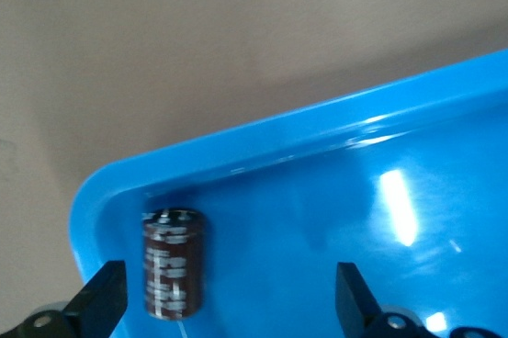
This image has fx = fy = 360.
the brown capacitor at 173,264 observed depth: 16 centimetres
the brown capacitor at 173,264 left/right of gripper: left
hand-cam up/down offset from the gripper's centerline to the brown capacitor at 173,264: up 1 centimetre
